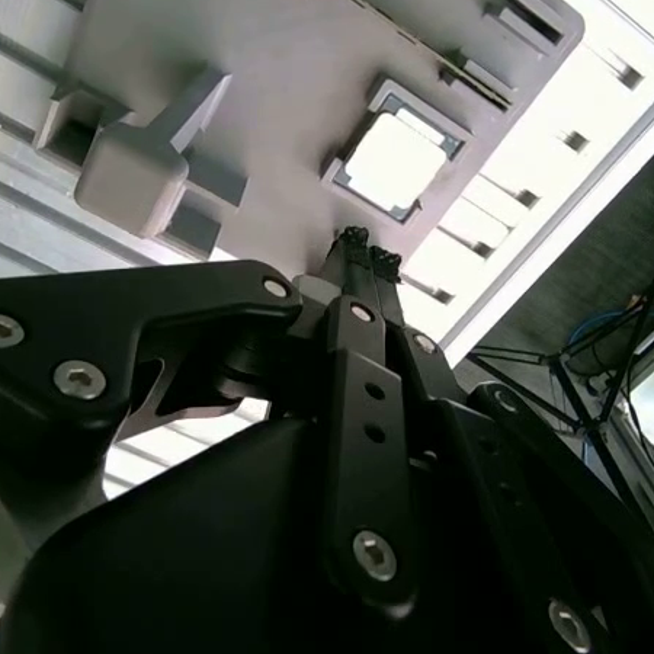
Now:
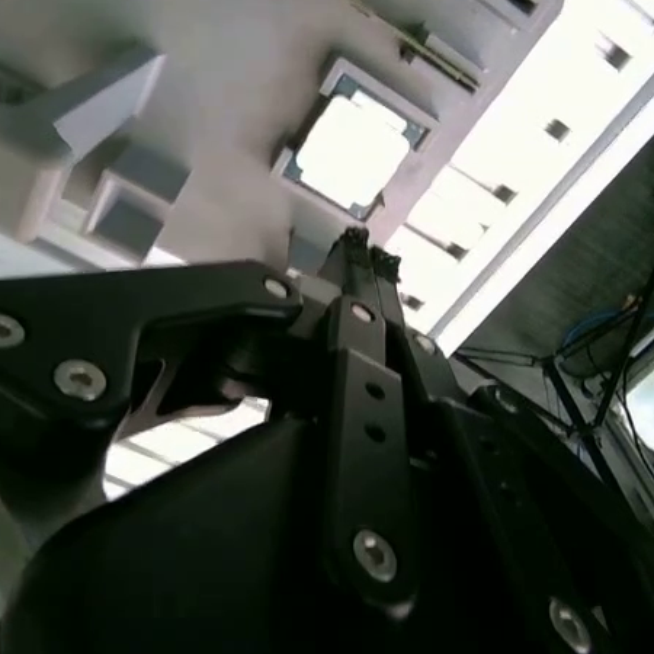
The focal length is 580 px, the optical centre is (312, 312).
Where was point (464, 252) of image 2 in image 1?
[490, 251]
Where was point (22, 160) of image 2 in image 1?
[154, 172]
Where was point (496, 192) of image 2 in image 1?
[519, 197]
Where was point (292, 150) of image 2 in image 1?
[342, 160]
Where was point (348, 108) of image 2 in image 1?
[393, 123]
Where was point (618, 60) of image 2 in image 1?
[631, 80]
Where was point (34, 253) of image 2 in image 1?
[104, 253]
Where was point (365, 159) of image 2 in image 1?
[407, 168]
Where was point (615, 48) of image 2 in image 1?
[629, 69]
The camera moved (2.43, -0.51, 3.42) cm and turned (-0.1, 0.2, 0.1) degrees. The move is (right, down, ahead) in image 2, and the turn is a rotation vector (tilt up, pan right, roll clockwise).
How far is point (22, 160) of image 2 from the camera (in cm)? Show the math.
Same point in image 1: (154, 172)
Lens distortion: small
Without the rotation = (154, 172) rotated by (0.1, -0.2, -0.1) degrees = (152, 171)
Parallax in x = 152 - 22 = 130 px
Pixels from centre = 152 - 312 = -160 px
Depth = (focal length * move right - pixels from centre * move ahead) / parallax = (580 * 2.43 - (-160) * 3.42) / 130 = (1409.4 - (-547.2)) / 130 = 1956.6 / 130 = 15.1 cm
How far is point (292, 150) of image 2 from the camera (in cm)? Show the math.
Same point in image 1: (342, 160)
Lens distortion: small
Without the rotation = (342, 160) rotated by (0.1, -0.2, -0.1) degrees = (340, 159)
Parallax in x = 340 - 292 = 48 px
Pixels from centre = 340 - 312 = 28 px
Depth = (focal length * move right - pixels from centre * move ahead) / parallax = (580 * 2.43 - 28 * 3.42) / 48 = (1409.4 - 95.76) / 48 = 1313.64 / 48 = 27.4 cm
